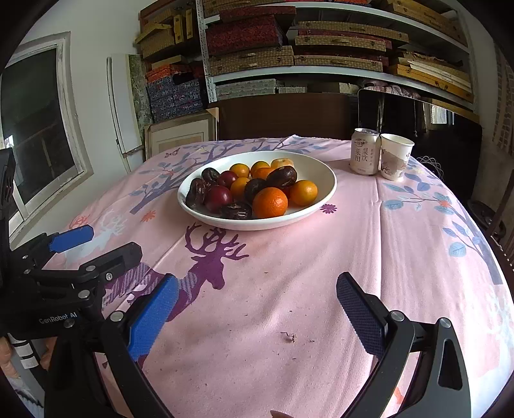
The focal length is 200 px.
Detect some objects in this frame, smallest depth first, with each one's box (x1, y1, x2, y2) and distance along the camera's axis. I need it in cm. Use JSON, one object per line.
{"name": "orange fruit", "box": [252, 187, 288, 218], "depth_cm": 23.5}
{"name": "orange fruit", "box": [290, 180, 318, 206], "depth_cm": 26.0}
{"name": "dark brown date", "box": [185, 178, 206, 208], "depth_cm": 27.6}
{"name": "orange fruit", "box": [230, 177, 250, 200], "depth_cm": 28.6}
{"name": "paper cup", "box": [380, 133, 414, 181], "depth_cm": 28.8}
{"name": "orange fruit", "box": [252, 167, 274, 180], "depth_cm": 29.6}
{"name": "beverage can", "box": [350, 128, 381, 175], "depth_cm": 32.4}
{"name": "orange fruit", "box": [250, 161, 270, 178], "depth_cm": 34.0}
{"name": "orange fruit", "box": [229, 163, 250, 178], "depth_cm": 34.0}
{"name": "orange fruit", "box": [270, 158, 294, 169], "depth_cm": 34.7}
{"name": "white plate", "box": [177, 150, 337, 231], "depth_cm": 36.2}
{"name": "woven tan box", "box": [294, 55, 383, 72], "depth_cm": 82.6}
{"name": "woven tan box", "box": [209, 46, 294, 75], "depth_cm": 85.5}

